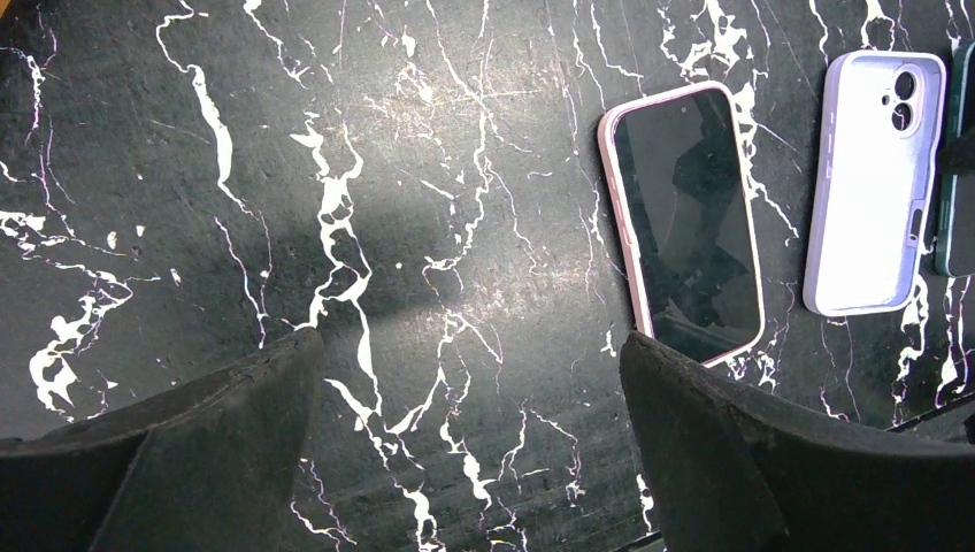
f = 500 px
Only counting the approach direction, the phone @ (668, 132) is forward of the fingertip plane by 135 mm.
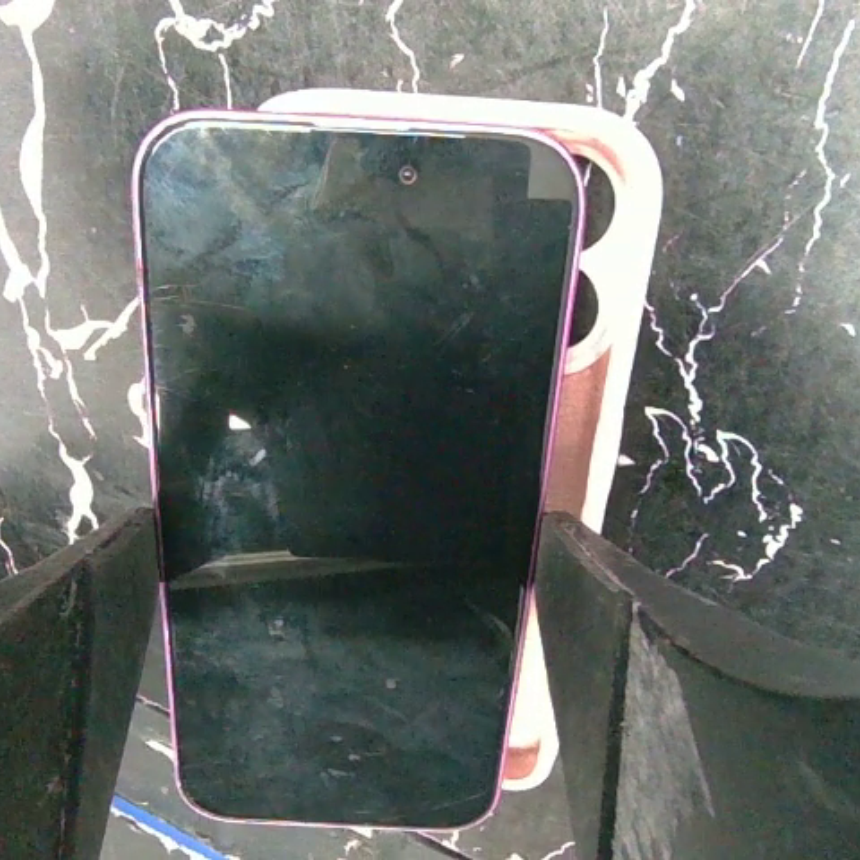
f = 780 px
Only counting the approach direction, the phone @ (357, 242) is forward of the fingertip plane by 20 mm.
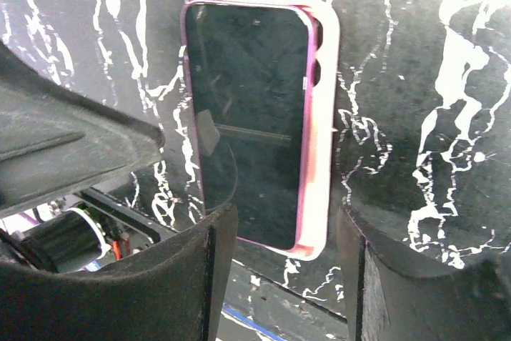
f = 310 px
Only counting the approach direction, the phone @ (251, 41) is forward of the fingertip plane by 67 mm.
